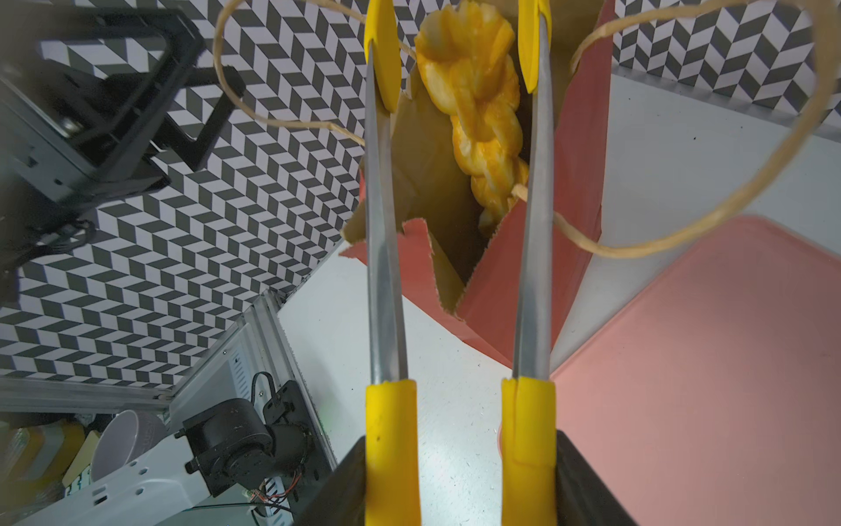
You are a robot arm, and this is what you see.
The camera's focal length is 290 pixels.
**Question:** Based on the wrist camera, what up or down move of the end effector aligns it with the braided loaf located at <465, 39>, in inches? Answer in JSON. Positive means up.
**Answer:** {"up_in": 5.0}

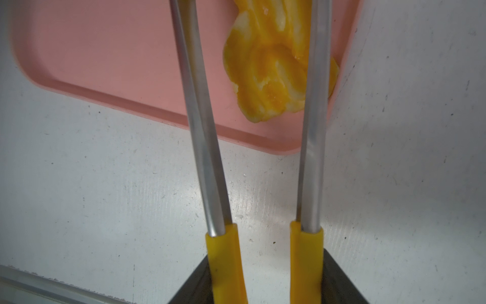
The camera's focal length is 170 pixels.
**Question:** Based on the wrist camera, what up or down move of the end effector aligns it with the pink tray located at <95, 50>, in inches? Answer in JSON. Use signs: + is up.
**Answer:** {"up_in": 3.9}

